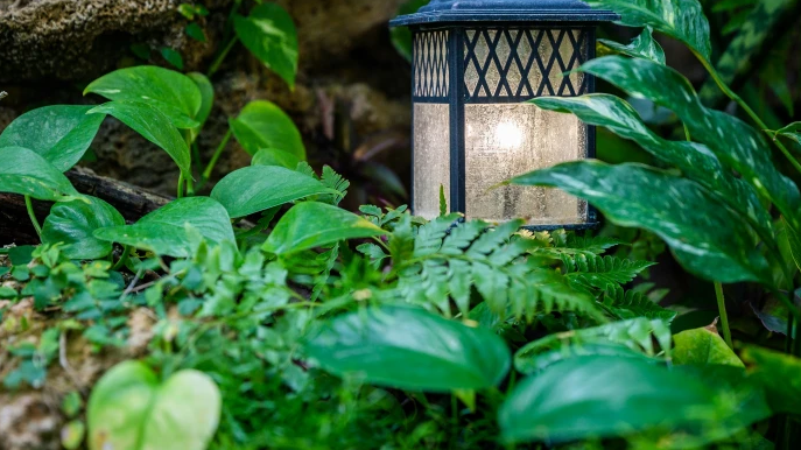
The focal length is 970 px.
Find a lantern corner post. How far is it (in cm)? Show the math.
Location: (456, 124)
Edges: (456, 26), (458, 212)
Apparent size = √((458 − 456)² + (212 − 26)²) = 186 px
Real size ≈ 16.7 cm
Depth = focal length × real size / apparent size = 970 × 16.7 / 186 = 87.1 cm
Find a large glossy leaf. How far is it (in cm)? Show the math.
Location: (629, 400)
Edges: (500, 407), (761, 398)
Apparent size = √((761 − 500)² + (407 − 398)²) = 261 px
Real size ≈ 15.0 cm
Depth = focal length × real size / apparent size = 970 × 15.0 / 261 = 55.7 cm
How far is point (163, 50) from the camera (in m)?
1.16
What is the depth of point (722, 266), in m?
0.66
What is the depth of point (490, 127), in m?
0.88
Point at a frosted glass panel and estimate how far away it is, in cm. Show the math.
Location: (518, 155)
Edges: (491, 104), (549, 224)
Apparent size = √((549 − 491)² + (224 − 104)²) = 133 px
Real size ≈ 12.3 cm
Depth = focal length × real size / apparent size = 970 × 12.3 / 133 = 89.7 cm
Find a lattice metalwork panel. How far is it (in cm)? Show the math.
Location: (522, 63)
Edges: (464, 65), (585, 60)
Apparent size = √((585 − 464)² + (65 − 60)²) = 121 px
Real size ≈ 11.0 cm
Depth = focal length × real size / apparent size = 970 × 11.0 / 121 = 88.2 cm
